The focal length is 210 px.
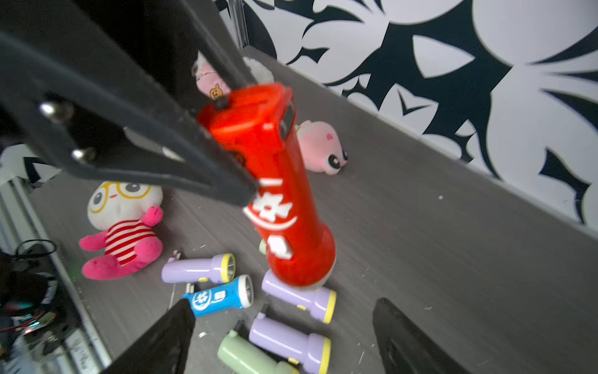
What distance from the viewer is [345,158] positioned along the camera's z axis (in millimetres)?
460

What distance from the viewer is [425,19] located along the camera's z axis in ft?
1.264

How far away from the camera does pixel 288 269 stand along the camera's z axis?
0.123 meters

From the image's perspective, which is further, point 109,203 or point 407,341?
point 109,203

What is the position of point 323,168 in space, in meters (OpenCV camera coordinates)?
(0.071, -0.037, 0.414)

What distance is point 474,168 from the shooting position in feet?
1.548

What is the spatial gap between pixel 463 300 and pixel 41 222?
0.847 m

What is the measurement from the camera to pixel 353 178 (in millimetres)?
469

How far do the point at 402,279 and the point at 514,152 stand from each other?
35.0cm

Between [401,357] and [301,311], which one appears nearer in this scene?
[401,357]

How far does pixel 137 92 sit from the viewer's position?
0.060 m

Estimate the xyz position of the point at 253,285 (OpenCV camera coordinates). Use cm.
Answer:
(-6.3, 16.3, 37.7)

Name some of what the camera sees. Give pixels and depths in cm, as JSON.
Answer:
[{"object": "red flashlight", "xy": [278, 181], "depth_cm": 8.3}]

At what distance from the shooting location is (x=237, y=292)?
1.083 ft

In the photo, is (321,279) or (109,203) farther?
(109,203)

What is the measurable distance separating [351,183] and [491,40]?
1.037 ft

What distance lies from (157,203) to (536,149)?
752mm

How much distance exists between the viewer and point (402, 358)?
7.3 cm
